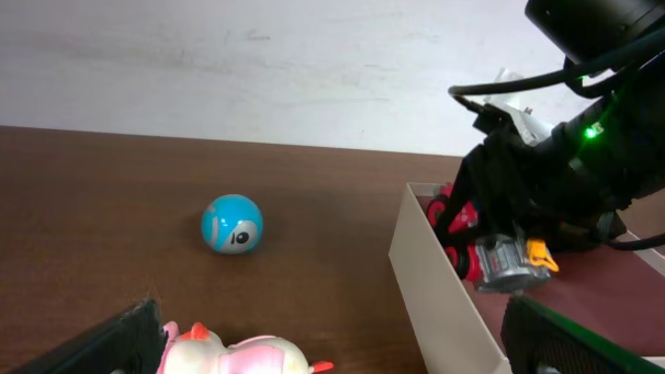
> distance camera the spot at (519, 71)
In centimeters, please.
60.0
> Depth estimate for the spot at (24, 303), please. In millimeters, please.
285
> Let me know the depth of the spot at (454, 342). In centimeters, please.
23.9
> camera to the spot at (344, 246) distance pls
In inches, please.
15.6
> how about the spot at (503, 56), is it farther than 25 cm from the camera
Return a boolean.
True
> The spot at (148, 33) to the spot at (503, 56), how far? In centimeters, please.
55.0
